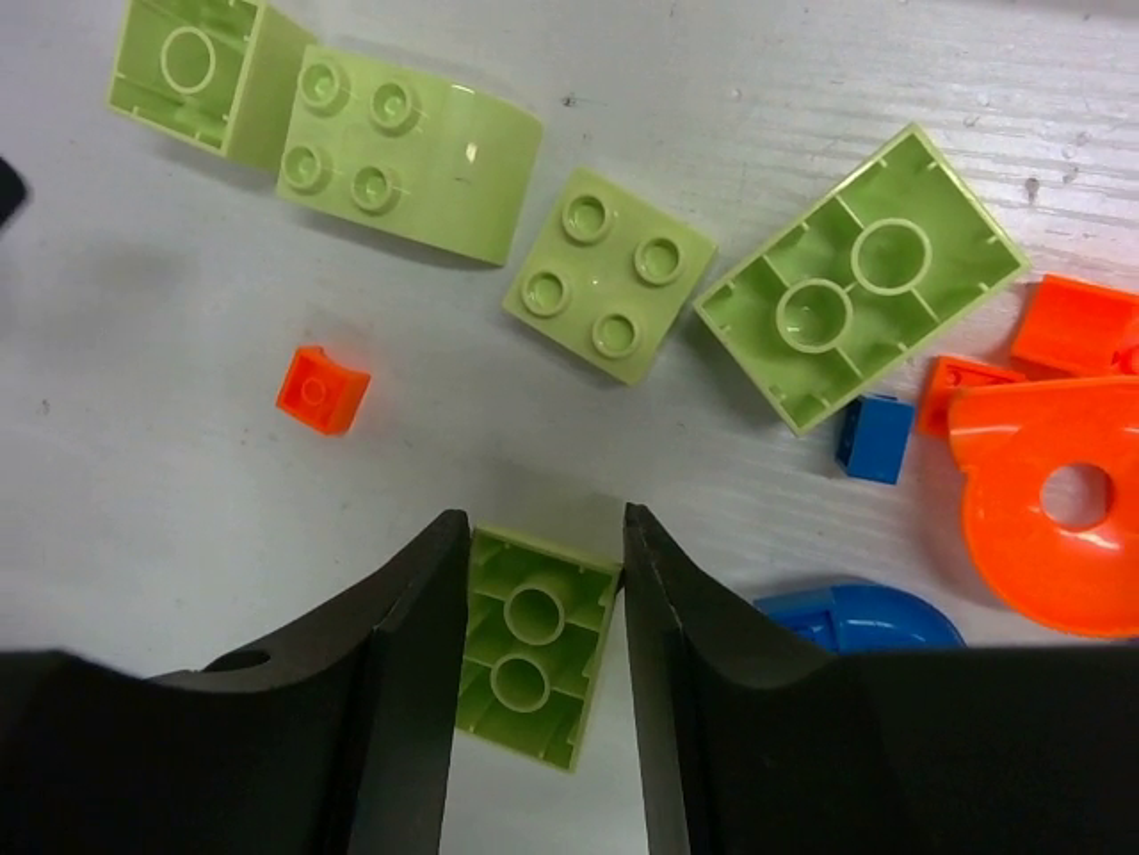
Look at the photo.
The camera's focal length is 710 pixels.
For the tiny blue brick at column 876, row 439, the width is 13 millimeters.
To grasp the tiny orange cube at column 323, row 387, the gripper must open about 18 millimeters.
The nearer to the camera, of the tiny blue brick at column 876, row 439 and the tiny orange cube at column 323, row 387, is the tiny blue brick.
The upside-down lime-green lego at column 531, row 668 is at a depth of 144 millimeters.
